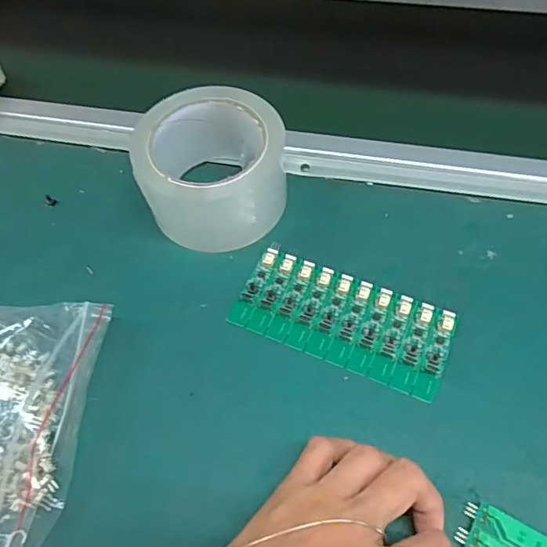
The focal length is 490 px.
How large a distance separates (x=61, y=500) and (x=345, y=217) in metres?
0.260

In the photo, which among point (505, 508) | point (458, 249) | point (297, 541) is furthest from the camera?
point (458, 249)

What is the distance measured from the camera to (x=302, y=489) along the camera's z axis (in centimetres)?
22.9

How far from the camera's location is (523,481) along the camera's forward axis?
0.268m

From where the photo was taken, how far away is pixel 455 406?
0.290m

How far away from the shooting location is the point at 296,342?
31.7 centimetres

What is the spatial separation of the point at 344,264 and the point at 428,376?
0.306 ft

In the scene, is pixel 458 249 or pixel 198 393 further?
pixel 458 249

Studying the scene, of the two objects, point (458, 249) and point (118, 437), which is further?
point (458, 249)

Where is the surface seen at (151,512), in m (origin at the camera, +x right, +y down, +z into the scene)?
(-0.068, 0.133, 0.271)

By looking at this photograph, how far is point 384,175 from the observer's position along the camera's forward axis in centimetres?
39.4

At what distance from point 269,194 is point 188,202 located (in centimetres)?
5.8

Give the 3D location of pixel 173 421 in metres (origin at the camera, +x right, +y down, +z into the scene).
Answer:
(-0.061, 0.090, 0.297)

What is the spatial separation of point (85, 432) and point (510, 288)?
0.285 metres

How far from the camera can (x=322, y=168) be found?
0.398 meters

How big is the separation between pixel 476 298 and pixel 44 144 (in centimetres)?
37.0

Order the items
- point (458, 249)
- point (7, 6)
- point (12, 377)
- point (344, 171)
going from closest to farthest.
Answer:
point (12, 377) < point (458, 249) < point (344, 171) < point (7, 6)

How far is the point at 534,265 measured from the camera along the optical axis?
34.0 centimetres

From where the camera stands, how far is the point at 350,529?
21.2cm

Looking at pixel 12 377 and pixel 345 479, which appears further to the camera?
pixel 12 377

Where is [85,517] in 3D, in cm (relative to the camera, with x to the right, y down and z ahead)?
(-10.2, 13.2, 26.4)

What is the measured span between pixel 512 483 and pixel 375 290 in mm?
136

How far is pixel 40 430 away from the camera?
0.287 m
